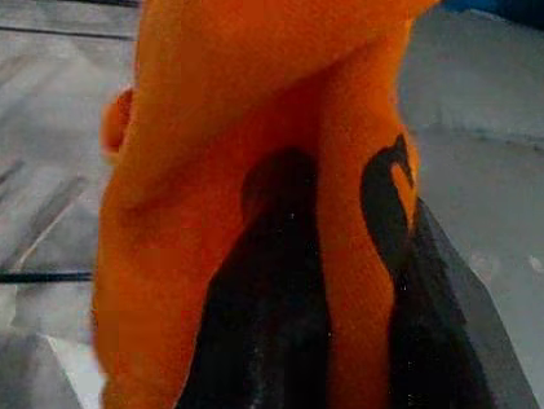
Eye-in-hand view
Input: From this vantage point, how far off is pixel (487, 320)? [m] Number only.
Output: 0.061
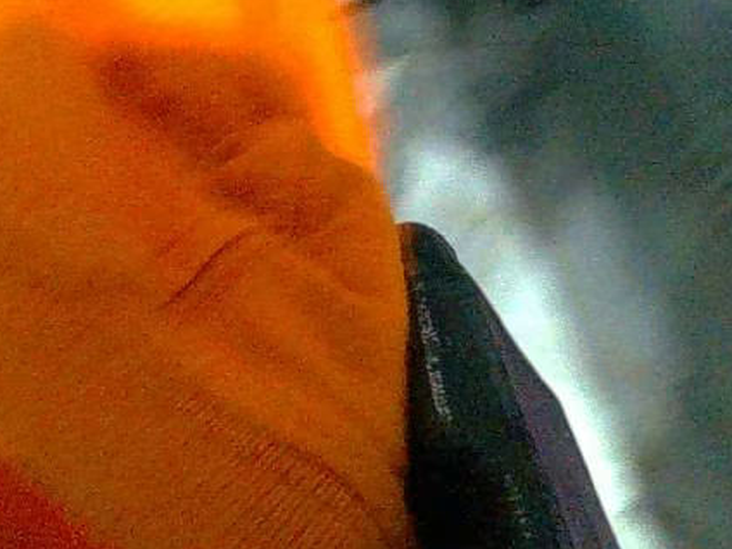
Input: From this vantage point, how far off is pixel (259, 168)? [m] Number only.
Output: 0.082
